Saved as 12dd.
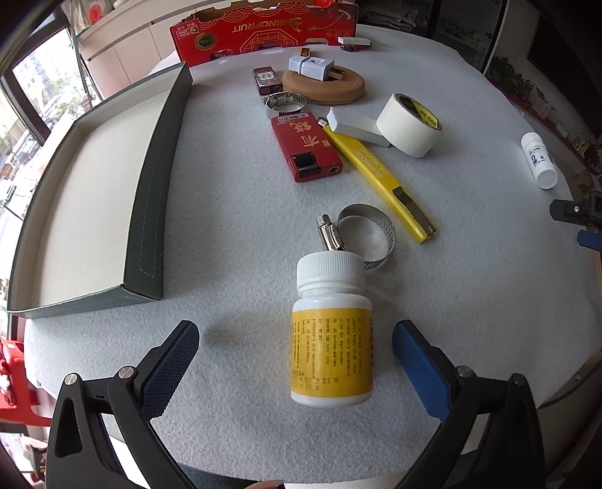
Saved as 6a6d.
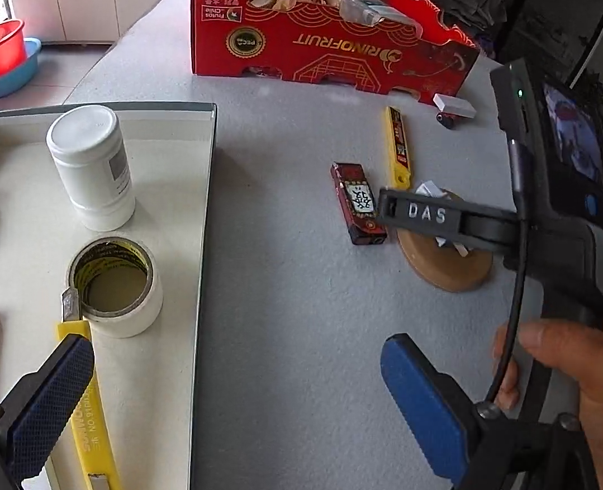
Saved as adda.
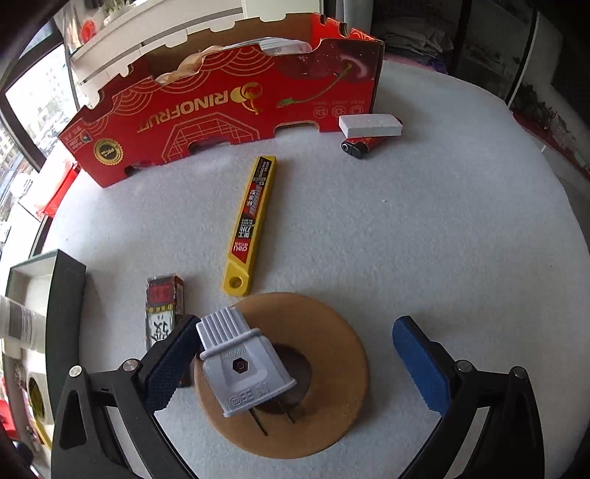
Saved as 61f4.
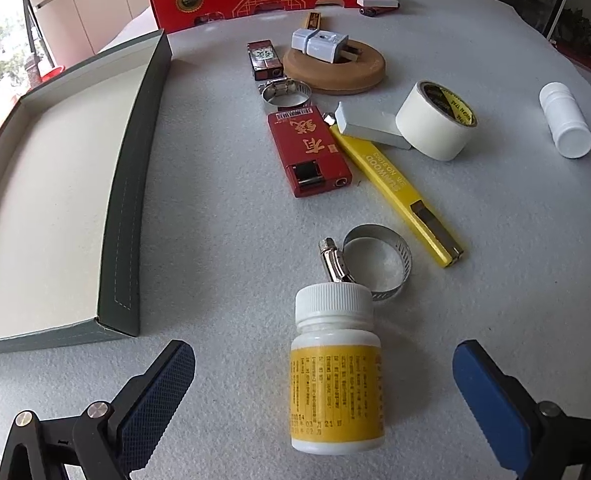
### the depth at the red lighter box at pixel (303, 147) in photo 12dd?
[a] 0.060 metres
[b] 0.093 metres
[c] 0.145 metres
[c]

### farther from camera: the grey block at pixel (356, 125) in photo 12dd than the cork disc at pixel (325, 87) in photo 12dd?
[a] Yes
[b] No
[b]

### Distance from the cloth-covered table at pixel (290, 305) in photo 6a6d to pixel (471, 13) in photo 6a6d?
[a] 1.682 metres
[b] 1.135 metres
[b]

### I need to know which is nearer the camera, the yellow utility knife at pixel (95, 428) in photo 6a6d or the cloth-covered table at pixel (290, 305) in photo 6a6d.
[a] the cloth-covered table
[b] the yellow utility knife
[b]

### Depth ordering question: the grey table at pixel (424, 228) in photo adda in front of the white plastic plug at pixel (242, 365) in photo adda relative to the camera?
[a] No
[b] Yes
[a]

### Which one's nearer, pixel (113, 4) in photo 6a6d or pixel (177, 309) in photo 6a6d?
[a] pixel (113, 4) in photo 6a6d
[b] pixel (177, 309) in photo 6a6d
[b]

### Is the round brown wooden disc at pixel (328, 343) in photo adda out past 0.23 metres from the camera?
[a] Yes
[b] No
[b]

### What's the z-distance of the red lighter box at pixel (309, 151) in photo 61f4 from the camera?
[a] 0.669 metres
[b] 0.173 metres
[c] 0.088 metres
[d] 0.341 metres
[b]

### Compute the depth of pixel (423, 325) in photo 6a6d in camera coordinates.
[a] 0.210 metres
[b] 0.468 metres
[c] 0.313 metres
[a]

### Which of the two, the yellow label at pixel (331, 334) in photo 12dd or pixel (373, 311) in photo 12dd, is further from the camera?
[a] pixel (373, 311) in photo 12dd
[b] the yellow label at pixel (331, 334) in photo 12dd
[a]

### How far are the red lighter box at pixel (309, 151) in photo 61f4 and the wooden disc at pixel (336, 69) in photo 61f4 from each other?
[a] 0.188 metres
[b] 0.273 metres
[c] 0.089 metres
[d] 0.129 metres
[c]

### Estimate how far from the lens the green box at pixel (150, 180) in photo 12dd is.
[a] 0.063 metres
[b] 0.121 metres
[b]

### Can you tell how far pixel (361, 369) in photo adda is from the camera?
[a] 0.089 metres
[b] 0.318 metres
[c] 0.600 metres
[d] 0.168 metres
[a]

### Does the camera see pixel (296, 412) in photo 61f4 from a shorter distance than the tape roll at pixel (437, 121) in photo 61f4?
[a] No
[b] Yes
[b]

